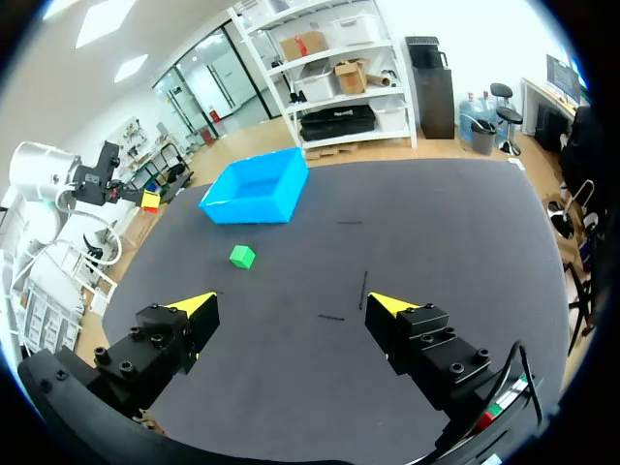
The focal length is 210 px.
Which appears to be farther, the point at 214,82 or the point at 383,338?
the point at 214,82

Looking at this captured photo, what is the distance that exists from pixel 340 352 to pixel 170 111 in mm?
5494

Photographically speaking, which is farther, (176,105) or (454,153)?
(176,105)

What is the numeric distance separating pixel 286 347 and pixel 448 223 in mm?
307

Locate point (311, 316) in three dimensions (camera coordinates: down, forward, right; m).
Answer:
(0.125, 0.265, 0.017)

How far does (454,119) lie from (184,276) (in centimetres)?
232.6

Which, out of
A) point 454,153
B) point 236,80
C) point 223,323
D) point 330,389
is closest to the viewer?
point 330,389

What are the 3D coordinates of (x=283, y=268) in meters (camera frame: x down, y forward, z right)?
(0.072, 0.337, -0.026)

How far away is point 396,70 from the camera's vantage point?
51.30 inches

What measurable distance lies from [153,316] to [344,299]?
24.3cm

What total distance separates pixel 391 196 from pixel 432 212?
8.4cm

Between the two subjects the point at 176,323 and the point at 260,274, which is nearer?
the point at 176,323

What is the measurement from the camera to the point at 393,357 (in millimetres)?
69

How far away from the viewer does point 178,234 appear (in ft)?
1.803

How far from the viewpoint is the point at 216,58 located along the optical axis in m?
2.650

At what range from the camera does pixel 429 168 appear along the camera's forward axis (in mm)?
354

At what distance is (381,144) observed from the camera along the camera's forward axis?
1705 mm

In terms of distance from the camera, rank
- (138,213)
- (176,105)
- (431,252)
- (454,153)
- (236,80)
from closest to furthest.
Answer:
1. (431,252)
2. (454,153)
3. (138,213)
4. (236,80)
5. (176,105)

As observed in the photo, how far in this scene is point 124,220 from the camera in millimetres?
2779

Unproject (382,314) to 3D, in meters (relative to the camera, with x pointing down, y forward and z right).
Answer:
(0.043, 0.088, 0.040)

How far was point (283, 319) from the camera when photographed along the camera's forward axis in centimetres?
27.6

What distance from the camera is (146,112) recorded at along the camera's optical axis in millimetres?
3227

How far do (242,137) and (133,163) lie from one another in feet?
8.560
